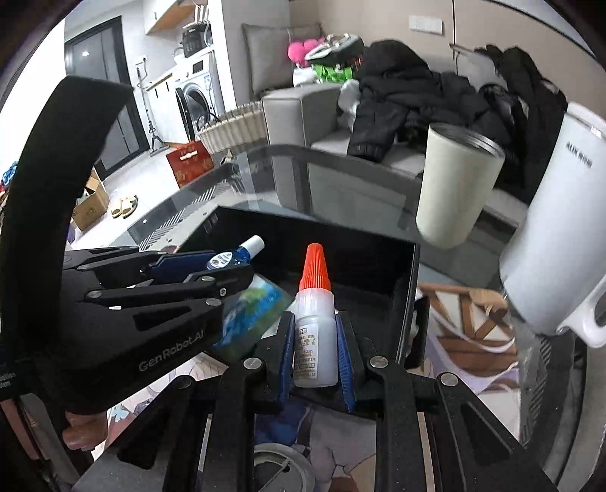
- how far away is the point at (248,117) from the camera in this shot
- 83.0 cm.
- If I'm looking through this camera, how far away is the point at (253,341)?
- 16.3 cm.
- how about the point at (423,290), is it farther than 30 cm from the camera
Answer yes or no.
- No.
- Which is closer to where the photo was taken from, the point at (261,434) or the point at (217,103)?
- The point at (261,434).
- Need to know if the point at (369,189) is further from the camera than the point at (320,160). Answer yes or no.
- No.
